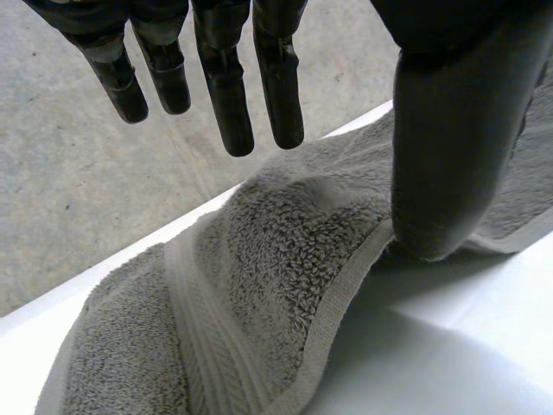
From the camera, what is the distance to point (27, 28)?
49.3 cm

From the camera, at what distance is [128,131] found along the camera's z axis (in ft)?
1.853

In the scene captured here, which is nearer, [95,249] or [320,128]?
[95,249]

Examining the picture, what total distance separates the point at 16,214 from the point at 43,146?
0.352ft

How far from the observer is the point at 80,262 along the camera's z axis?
532 millimetres

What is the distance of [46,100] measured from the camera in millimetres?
506

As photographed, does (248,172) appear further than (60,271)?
Yes

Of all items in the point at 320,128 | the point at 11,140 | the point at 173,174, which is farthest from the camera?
the point at 320,128

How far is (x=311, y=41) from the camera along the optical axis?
0.756m

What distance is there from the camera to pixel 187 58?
0.614 meters

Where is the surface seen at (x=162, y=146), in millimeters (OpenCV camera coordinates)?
(-201, -112, 595)

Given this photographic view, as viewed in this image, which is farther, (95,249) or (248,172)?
(248,172)

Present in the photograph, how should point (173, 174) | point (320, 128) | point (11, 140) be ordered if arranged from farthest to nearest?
1. point (320, 128)
2. point (173, 174)
3. point (11, 140)

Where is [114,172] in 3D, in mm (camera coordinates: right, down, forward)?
(-268, -62, 556)

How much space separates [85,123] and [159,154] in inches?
4.73

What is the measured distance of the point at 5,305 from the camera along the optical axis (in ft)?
1.588

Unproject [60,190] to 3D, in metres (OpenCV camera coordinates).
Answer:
(-0.334, -0.030, 0.516)

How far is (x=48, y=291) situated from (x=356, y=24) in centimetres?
85.1

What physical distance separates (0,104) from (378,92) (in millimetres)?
773

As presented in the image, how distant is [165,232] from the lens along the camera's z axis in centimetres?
55.6

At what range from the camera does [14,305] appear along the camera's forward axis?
0.489 metres

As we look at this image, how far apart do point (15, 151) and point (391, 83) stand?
834 mm

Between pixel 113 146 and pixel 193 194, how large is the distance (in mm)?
155
